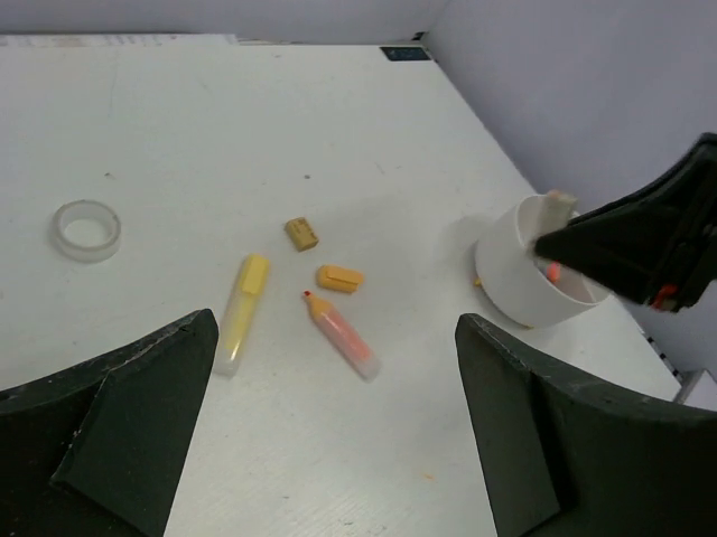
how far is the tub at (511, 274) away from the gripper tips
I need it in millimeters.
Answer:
387 millimeters.
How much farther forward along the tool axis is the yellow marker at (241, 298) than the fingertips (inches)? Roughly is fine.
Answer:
6 inches.
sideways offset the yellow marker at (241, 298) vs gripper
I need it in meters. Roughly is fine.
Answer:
Left: 0.09 meters.
